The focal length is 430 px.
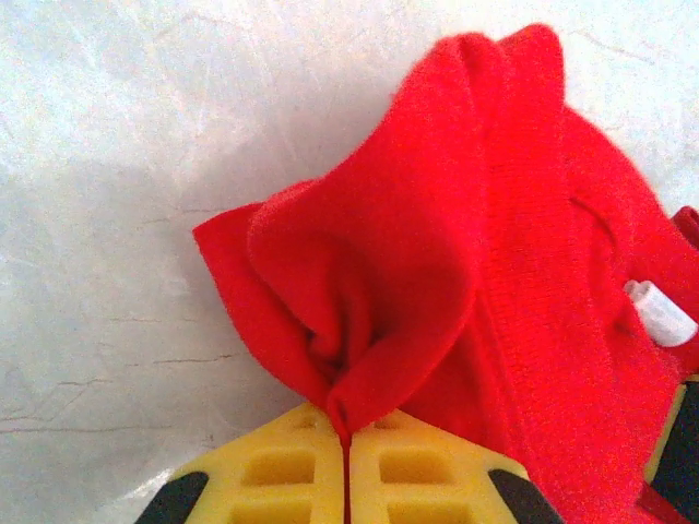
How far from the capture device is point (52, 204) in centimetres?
8.2

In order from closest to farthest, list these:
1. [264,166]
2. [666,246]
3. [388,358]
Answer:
1. [388,358]
2. [264,166]
3. [666,246]

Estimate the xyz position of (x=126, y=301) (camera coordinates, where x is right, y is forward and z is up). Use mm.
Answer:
(-46, 90, -8)

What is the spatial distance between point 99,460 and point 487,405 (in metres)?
0.08

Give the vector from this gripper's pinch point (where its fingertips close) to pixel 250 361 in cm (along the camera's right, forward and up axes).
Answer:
(-2.3, 1.2, 1.1)

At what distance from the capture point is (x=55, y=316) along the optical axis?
0.08 meters

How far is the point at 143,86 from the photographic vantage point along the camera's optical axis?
0.287 feet

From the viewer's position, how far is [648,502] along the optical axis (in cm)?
12.8

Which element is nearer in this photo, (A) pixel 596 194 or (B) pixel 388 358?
(B) pixel 388 358

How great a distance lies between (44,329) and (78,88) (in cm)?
4.7

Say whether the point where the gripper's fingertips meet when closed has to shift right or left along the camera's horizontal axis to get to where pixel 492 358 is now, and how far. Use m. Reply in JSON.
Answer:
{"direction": "right", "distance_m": 0.029}

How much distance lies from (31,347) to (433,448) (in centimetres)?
7.7

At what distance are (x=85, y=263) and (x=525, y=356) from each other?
92 mm

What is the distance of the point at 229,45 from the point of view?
95 mm

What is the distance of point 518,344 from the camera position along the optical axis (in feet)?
0.29

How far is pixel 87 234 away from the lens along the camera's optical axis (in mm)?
85

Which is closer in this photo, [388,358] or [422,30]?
[388,358]

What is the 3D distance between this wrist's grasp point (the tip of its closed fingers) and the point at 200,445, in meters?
0.04

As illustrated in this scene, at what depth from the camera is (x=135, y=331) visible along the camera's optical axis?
0.09 m

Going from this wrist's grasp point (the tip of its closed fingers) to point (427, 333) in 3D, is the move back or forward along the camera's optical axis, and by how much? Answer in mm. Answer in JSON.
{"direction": "back", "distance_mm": 19}

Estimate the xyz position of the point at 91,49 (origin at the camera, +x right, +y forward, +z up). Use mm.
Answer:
(-49, 82, 42)

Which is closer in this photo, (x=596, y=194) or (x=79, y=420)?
(x=79, y=420)

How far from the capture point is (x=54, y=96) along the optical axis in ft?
0.26

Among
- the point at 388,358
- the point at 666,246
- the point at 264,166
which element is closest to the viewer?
the point at 388,358

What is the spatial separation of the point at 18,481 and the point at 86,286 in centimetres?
4.0

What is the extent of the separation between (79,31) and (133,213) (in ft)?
0.12

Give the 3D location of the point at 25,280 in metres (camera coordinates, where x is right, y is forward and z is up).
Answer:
(-0.060, 0.081, -0.003)
